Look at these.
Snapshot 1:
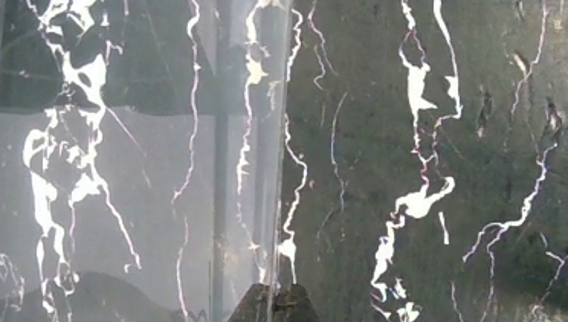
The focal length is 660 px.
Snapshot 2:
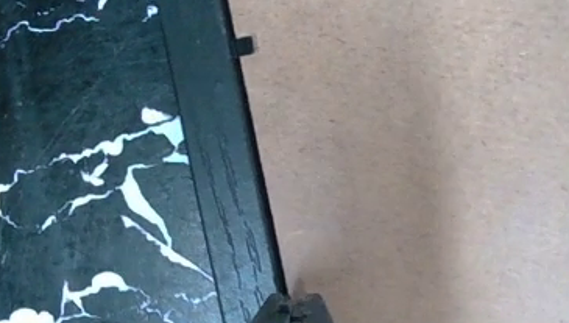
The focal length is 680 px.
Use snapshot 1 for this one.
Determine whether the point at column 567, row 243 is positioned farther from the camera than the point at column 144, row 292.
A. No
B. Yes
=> A
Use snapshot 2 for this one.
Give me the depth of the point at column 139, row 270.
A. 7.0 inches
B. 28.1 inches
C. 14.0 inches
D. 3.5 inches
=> A
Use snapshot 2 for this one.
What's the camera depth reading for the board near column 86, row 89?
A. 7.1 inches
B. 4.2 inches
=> A
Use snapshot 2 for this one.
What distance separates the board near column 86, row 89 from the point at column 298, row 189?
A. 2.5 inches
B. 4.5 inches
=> A
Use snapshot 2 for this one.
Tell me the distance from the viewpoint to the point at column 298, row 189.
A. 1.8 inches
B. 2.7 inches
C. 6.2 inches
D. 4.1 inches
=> C
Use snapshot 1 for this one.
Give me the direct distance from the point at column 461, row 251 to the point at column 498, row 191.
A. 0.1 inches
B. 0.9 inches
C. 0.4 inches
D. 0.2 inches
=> B
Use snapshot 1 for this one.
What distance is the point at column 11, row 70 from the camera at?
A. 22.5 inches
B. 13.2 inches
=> B
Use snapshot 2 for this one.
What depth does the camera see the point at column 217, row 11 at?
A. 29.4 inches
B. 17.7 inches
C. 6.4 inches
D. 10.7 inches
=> C
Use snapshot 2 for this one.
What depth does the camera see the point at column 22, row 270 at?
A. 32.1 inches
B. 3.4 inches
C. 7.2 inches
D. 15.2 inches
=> C
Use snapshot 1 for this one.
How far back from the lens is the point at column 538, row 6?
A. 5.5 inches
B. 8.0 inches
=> B
